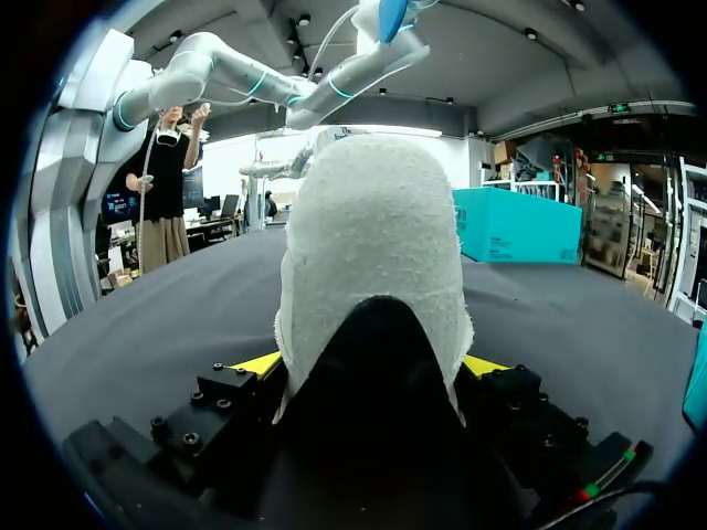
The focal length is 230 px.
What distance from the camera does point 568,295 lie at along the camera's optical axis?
0.24m

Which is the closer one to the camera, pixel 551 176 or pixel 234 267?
pixel 234 267

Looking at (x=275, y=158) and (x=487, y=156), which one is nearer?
(x=275, y=158)

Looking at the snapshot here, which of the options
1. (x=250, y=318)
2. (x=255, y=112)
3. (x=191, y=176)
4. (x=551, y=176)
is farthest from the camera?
(x=255, y=112)

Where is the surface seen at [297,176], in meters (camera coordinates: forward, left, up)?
(1.696, 0.589, 0.772)

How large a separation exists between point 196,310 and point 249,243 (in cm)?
42.7

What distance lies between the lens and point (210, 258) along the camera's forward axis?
407mm

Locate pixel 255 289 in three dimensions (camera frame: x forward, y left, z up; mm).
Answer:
(257, 139, -22)

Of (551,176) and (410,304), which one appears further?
(551,176)

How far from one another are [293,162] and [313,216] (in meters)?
1.77

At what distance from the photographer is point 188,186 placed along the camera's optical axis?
1.82m

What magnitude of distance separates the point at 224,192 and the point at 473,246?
5.44 meters

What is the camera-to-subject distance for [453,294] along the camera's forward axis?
79mm

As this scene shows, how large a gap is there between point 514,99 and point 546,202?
434.5 cm

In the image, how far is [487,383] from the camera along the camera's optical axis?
0.07 meters

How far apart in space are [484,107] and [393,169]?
18.317 ft

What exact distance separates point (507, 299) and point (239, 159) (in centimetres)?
552.4

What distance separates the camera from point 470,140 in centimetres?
424.0

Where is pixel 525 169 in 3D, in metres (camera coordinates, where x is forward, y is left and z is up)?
(2.869, -2.485, 1.649)

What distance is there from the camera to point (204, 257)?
0.42 m

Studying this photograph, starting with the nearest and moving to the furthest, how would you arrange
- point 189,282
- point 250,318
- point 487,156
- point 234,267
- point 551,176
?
point 250,318
point 189,282
point 234,267
point 551,176
point 487,156

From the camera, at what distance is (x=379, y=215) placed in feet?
0.24

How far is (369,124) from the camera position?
4130 millimetres
